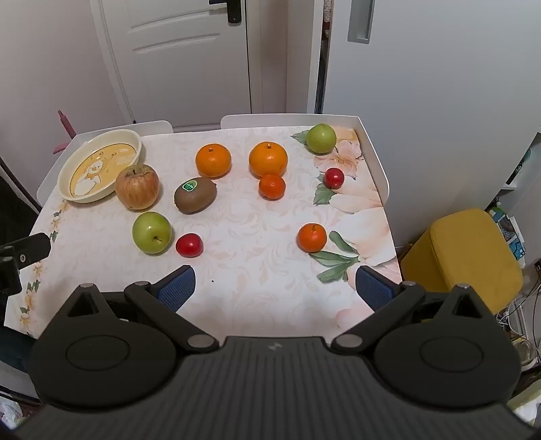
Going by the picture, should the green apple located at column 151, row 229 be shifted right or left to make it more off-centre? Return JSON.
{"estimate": "left"}
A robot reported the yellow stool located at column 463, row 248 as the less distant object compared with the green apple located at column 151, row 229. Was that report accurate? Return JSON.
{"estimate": "no"}
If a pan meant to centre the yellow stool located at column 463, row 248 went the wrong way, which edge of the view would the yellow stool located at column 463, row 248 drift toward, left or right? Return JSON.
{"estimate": "right"}
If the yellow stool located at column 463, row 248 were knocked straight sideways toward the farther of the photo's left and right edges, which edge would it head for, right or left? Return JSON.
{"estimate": "left"}
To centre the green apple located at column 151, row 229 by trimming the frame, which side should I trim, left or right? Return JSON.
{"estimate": "right"}
